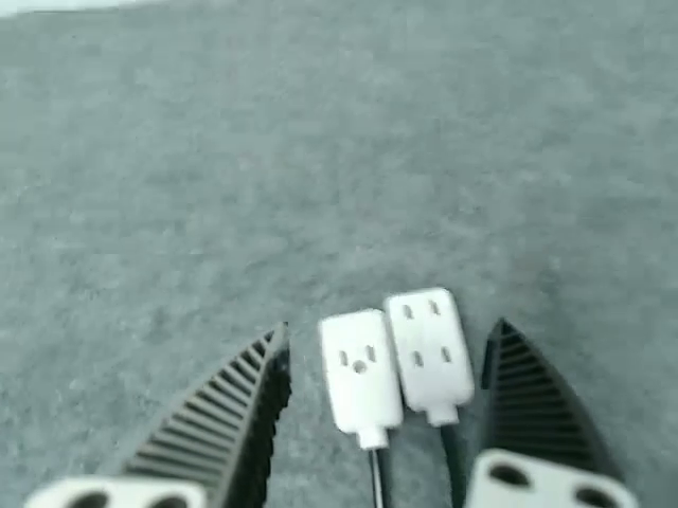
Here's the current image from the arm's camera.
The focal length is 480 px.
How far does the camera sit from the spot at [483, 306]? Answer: 9.2 inches
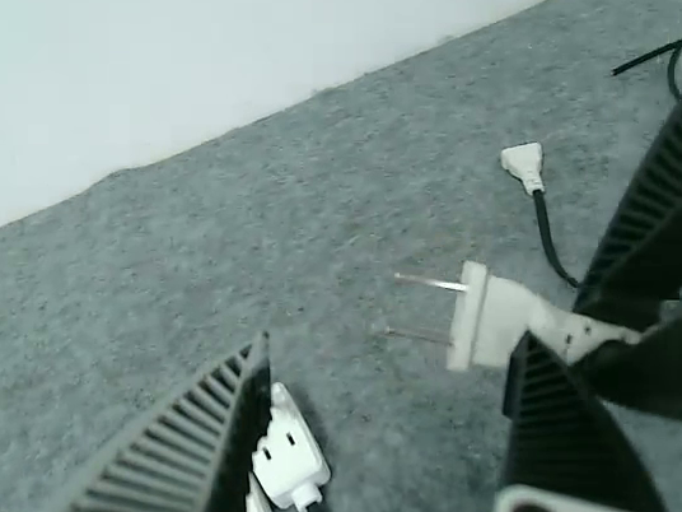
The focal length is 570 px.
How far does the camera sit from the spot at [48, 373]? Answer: 13.1 inches
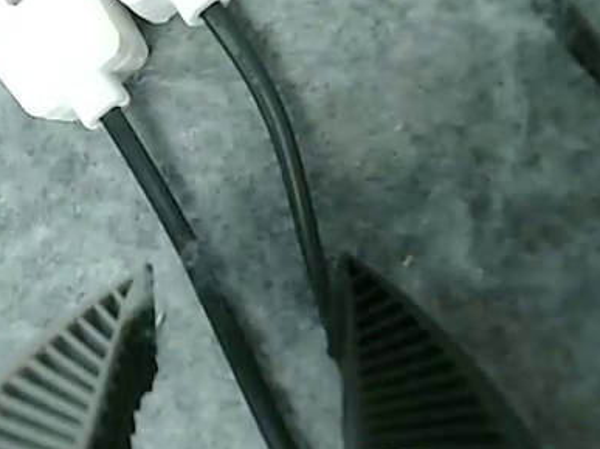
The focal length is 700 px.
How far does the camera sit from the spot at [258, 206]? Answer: 5.8 inches
